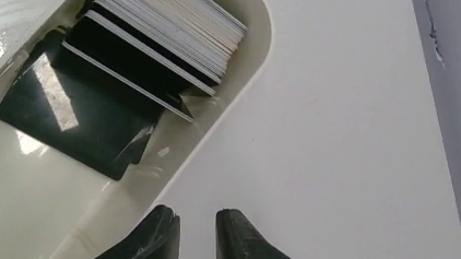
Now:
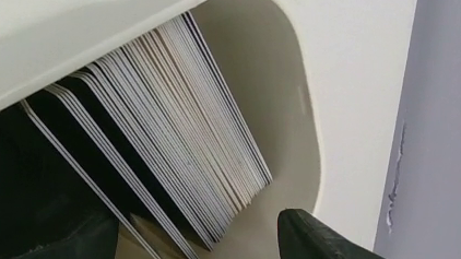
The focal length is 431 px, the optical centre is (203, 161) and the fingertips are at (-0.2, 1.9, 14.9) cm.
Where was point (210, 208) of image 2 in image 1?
[208, 57]
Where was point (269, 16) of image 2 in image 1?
out of view
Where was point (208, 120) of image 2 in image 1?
[181, 3]
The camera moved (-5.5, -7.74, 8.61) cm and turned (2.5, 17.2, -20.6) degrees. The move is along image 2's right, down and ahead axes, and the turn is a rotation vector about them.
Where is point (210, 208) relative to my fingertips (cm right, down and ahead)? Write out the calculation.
Same point in image 1: (208, 57)
Lens distortion: small
Corrected for the turn = (208, 57) rotated by (-2.5, -17.2, 20.6) degrees = (113, 59)
Parallax in y = 59 - 208 = -149 px
Pixels from centre = 59 - 161 = -102 px
Depth = (focal length × move down - pixels from centre × move ahead) / parallax = (431 × (-7.74) - (-102) × 8.61) / (-149) = (-3335.94 - (-878.22)) / (-149) = -2457.72 / (-149) = 16.5 cm
Right of the camera = (x - centre x) × depth / focal length = (210 - 203) × 16.5 / 431 = 0.3 cm
Down from the camera = (y - centre y) × depth / focal length = (208 - 161) × 16.5 / 431 = 1.8 cm
Offset = (right, down, depth) - fingertips = (0.3, 1.8, 16.5) - (-0.2, 1.9, 14.9) = (0.5, -0.1, 1.6) cm
Would closing now pinch that exact spot? maybe
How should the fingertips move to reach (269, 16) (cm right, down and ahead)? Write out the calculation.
Same point in image 1: out of view, so can't triangulate
Estimated depth ≈ 13.7 cm
Right of the camera = (x - centre x) × depth / focal length = (269 - 203) × 13.7 / 431 = 2.1 cm
Down from the camera = (y - centre y) × depth / focal length = (16 - 161) × 13.7 / 431 = -4.6 cm
Offset = (right, down, depth) - fingertips = (2.1, -4.6, 13.7) - (-0.2, 1.9, 14.9) = (2.3, -6.5, -1.2) cm
Would closing now pinch that exact spot? no
